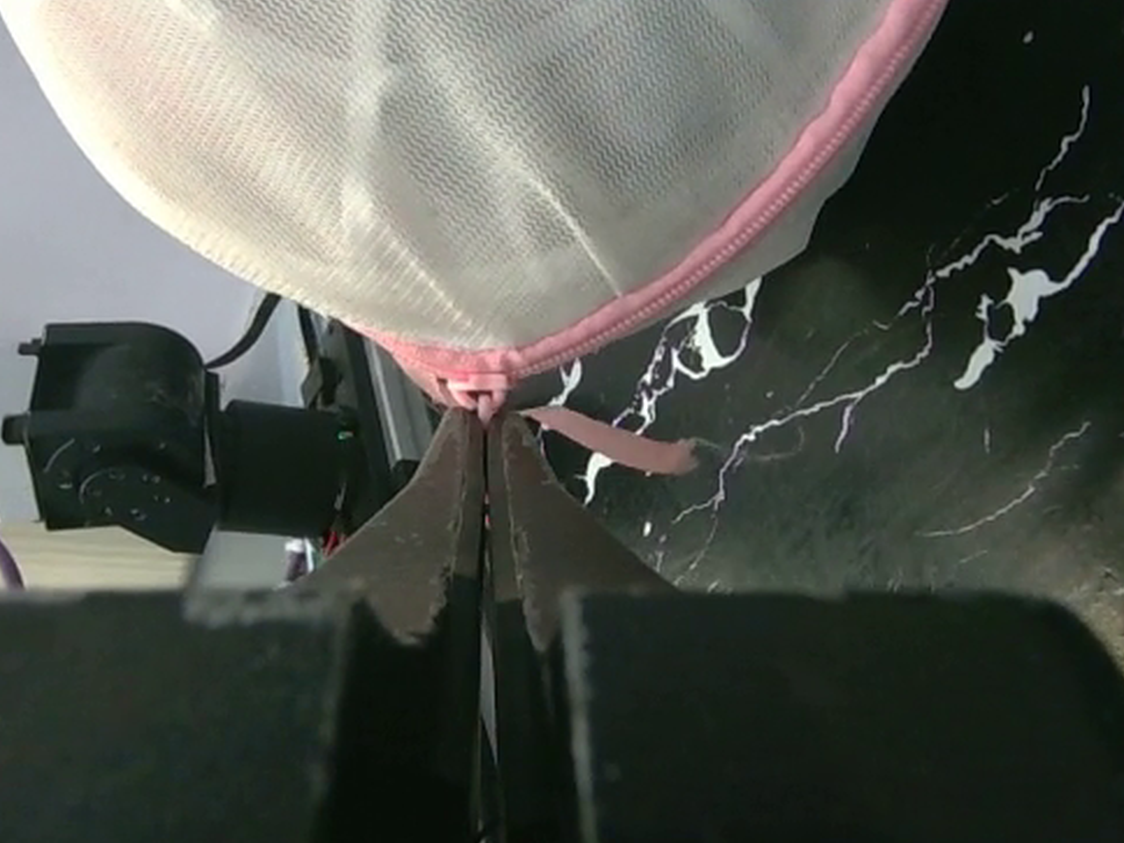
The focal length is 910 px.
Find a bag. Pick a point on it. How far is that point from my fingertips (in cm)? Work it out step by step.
Where the fingertips would meet: pixel (483, 428), depth ≈ 14.9 cm
Bag: pixel (498, 45), depth ≈ 12.1 cm
Ahead = object depth - fingertip depth = 12.1 - 14.9 = -2.8 cm
Right of the fingertips ≈ 0.2 cm
Down from the fingertips ≈ -5.5 cm
Total distance = √(ahead² + right² + down²) = √((-2.8)² + 0.2² + (-5.5)²) = 6.2 cm
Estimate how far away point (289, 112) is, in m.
0.126
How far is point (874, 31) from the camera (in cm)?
13.0
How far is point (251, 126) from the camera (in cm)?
12.8
